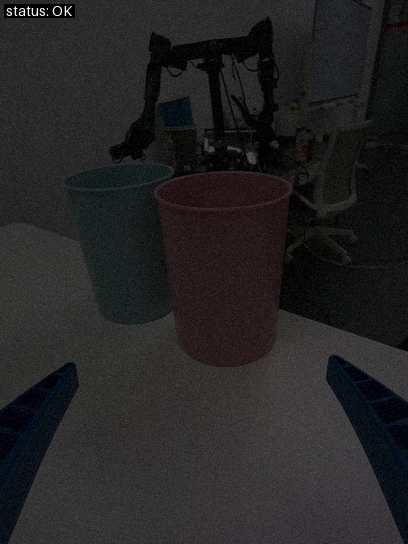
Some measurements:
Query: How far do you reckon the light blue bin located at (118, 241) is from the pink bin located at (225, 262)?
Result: Around 17.5 cm
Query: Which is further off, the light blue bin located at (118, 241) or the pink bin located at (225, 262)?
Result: The light blue bin
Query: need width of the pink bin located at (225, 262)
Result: Around 14.5 cm
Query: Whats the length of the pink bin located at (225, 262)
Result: Around 26.4 cm
